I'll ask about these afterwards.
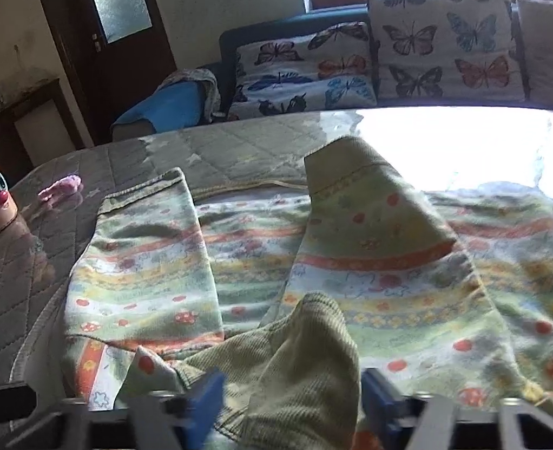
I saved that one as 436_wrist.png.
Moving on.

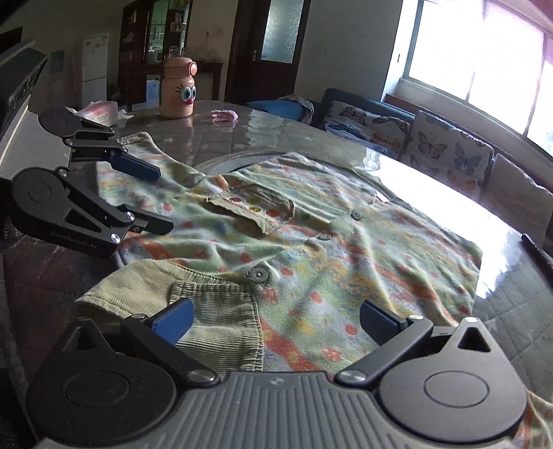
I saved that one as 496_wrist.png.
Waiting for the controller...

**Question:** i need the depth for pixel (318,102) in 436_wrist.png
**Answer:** 148.9 centimeters

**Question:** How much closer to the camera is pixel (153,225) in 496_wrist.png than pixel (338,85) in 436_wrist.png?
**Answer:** 132.8 centimeters

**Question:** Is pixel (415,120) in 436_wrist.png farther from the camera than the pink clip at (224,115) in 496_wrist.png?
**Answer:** no

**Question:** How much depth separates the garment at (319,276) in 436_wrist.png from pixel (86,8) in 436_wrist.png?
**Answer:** 200.5 centimeters

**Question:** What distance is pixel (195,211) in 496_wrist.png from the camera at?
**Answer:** 24.2 centimeters

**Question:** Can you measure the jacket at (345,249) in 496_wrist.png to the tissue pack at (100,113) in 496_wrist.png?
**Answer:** 54.6 centimeters

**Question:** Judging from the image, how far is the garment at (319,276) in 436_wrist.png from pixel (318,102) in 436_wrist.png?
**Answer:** 134.2 centimeters

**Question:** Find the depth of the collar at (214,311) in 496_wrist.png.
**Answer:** 15.9 centimeters

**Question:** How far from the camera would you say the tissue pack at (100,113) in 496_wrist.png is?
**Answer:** 40.2 centimeters

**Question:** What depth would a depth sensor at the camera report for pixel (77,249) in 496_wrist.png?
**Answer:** 12.6 centimeters

